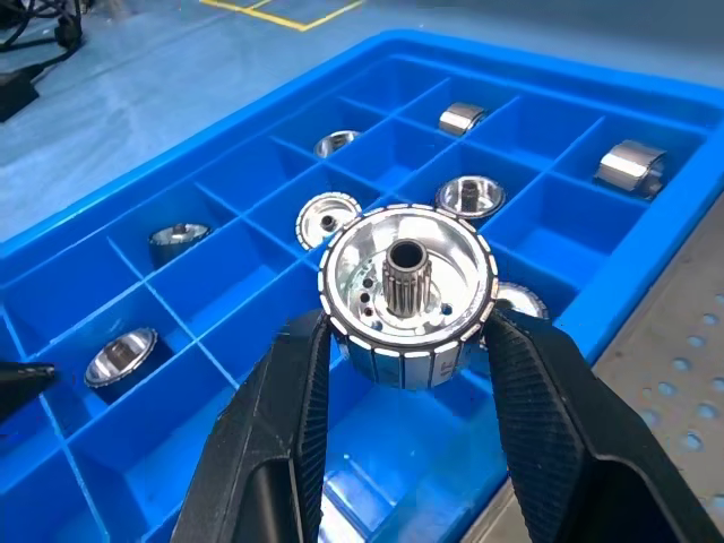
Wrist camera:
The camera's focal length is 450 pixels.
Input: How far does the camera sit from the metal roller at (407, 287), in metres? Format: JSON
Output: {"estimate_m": 0.097}
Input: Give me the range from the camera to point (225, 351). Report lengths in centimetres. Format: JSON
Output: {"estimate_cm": 19.6}
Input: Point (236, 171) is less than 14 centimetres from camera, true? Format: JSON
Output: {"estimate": false}
